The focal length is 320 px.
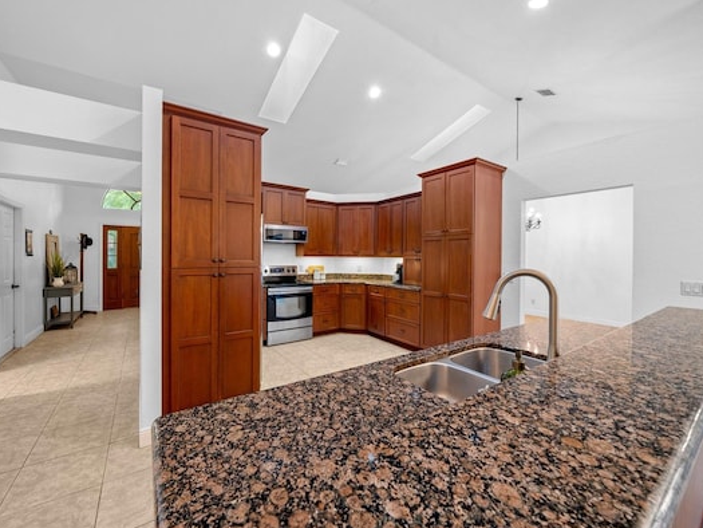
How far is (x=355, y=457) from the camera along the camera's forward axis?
50 centimetres

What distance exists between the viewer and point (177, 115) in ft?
7.53

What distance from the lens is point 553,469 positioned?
18.4 inches

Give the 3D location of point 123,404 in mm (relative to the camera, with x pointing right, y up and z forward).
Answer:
(-2078, -1269, 2808)

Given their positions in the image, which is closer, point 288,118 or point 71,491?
point 71,491

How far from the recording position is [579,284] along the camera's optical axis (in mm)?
6382

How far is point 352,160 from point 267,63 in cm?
214

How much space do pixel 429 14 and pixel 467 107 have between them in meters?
1.93

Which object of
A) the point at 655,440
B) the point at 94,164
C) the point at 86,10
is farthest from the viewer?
the point at 94,164

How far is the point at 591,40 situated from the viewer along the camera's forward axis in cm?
275

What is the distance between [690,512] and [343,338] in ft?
13.9

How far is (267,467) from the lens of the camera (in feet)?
1.80

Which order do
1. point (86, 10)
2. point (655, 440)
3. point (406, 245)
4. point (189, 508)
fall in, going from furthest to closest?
point (406, 245) > point (86, 10) > point (655, 440) > point (189, 508)

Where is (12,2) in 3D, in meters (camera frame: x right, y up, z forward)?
(-2.67, 2.06, 2.36)

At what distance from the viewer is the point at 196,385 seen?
2.42 meters

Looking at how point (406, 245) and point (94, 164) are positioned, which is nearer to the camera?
point (94, 164)

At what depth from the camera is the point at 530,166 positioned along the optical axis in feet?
12.1

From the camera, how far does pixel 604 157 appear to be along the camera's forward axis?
3138mm

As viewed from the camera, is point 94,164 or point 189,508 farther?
point 94,164

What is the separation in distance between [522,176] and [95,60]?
450 centimetres

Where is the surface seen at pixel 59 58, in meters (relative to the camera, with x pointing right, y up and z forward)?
(-2.68, 1.88, 2.77)

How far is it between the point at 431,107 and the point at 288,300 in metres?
3.34

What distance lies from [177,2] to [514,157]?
4.98m
